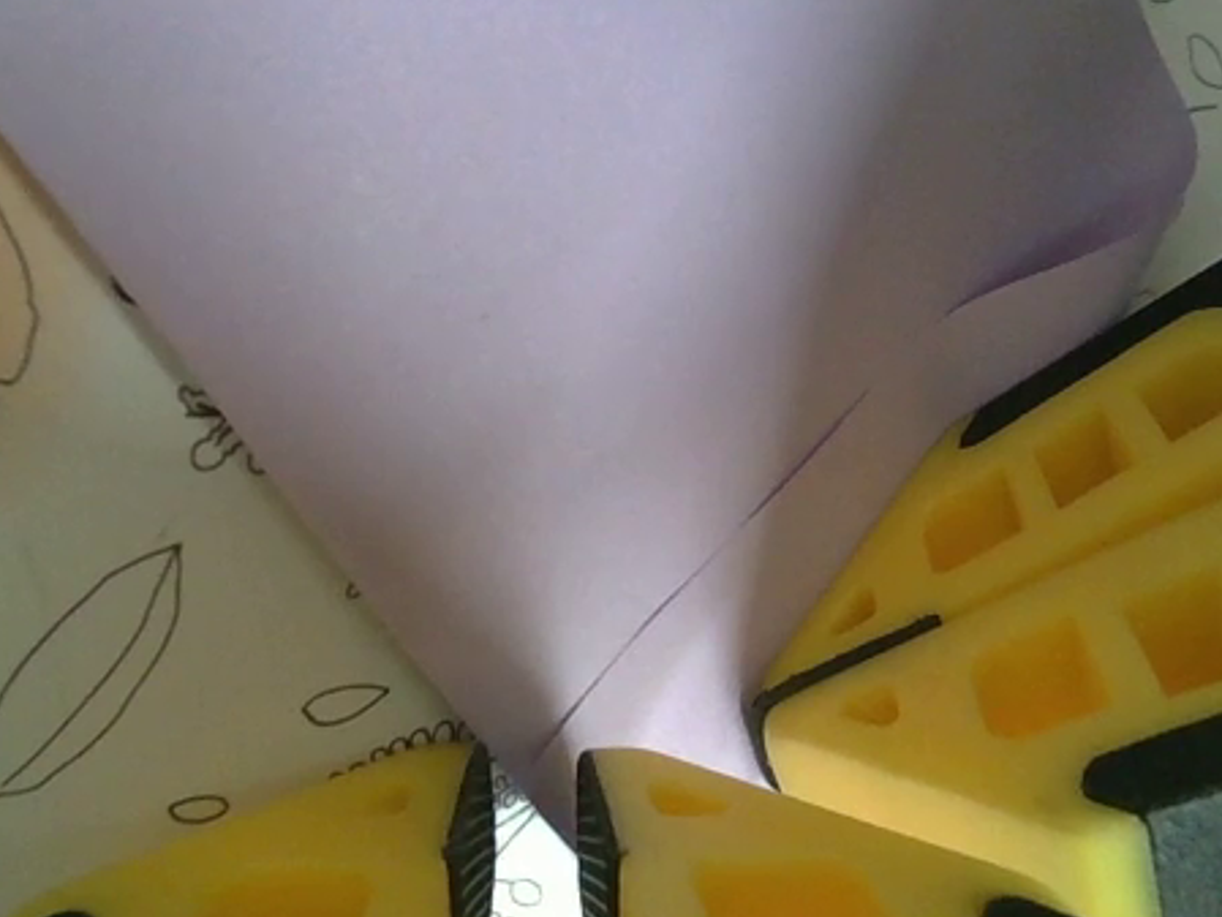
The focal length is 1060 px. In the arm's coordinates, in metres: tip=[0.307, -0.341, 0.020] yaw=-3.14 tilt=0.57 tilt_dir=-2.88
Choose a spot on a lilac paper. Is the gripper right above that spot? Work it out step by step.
Lilac paper: at (548, 118)
Spot straight below the gripper: (523, 776)
Offset right in the image ~ 0.003 m
Offset up in the image ~ 0.057 m
Image right, in the arm's axes = (cos(yaw), sin(yaw)) = (cos(-3.14), sin(-3.14)) = (-1.000, -0.002)
Image up, in the arm's axes = (-sin(yaw), cos(yaw)) = (0.002, -1.000)
Move = offset right * image right + offset up * image up = 0.003 * (-1.000, -0.002) + 0.057 * (0.002, -1.000) = (-0.003, -0.057) m
New position = tip + move = (0.307, -0.341) + (-0.003, -0.057) = (0.304, -0.398) m
Length of the move = sqrt((-0.003)**2 + (-0.057)**2) = 0.057 m
Lined up (within 0.02 m)? 0.057 >= 0.02, so no
